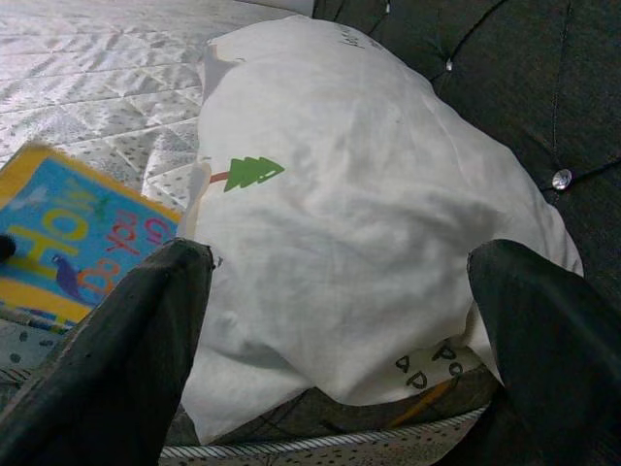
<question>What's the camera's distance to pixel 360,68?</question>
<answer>Depth: 407 millimetres.</answer>
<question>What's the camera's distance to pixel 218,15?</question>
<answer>Depth: 1082 millimetres.</answer>
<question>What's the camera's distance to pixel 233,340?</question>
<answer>Depth: 288 millimetres.</answer>
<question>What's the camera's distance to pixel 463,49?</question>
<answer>Depth: 491 millimetres.</answer>
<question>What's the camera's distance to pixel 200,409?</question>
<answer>Depth: 289 millimetres.</answer>
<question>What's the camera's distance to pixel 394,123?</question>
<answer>Depth: 334 millimetres.</answer>
